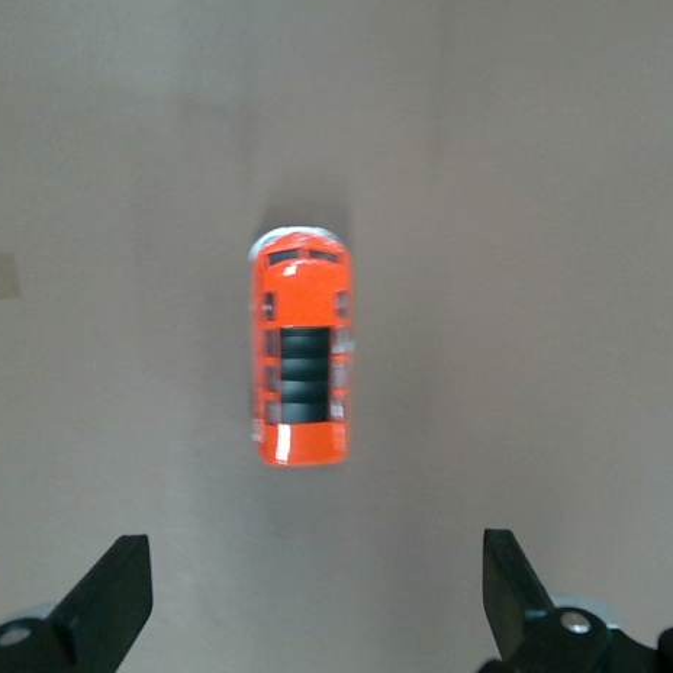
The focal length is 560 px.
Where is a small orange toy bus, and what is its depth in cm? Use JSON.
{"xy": [300, 263], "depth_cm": 27.2}
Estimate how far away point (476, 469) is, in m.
0.370
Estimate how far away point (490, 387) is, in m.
0.357
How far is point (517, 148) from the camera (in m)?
0.321
